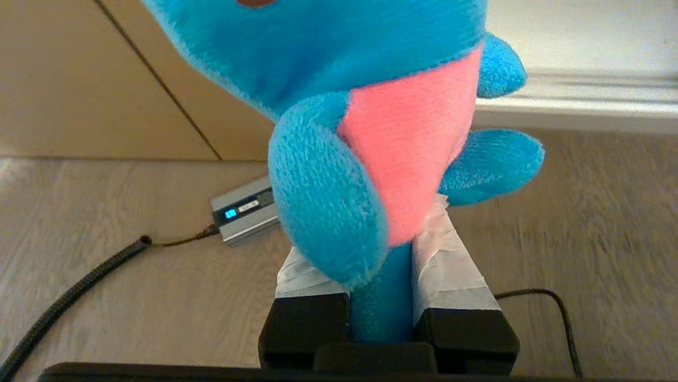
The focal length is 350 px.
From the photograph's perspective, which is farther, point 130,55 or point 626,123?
point 626,123

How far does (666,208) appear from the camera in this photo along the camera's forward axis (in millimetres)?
705

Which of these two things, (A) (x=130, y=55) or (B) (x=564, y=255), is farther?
(B) (x=564, y=255)

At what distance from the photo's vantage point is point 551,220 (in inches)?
27.80

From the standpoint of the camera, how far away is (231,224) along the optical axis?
67.4 centimetres

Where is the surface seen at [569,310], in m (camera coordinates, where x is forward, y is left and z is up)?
(0.641, -0.437, -0.217)

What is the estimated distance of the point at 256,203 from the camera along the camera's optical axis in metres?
0.691

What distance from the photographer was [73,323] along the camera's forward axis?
2.217ft

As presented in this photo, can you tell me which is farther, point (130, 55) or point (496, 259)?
point (496, 259)

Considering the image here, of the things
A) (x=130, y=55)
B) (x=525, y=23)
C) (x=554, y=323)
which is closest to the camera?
(x=130, y=55)

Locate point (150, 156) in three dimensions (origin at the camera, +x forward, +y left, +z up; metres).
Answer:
(0.768, 0.419, 0.085)

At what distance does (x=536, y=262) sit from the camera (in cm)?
67.6

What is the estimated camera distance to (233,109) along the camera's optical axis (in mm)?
589

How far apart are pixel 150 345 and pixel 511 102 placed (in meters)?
0.876

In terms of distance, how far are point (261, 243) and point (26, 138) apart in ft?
1.790

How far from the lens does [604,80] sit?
74.4 centimetres

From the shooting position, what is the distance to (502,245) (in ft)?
2.270

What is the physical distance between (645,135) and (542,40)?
1.036 ft

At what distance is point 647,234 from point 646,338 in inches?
8.07

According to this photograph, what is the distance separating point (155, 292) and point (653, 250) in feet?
3.265

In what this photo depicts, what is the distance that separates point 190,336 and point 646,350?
837 millimetres

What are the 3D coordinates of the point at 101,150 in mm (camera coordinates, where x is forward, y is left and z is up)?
(754, 521, 96)

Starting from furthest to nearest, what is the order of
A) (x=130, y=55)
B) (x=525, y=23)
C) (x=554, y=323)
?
(x=525, y=23), (x=554, y=323), (x=130, y=55)
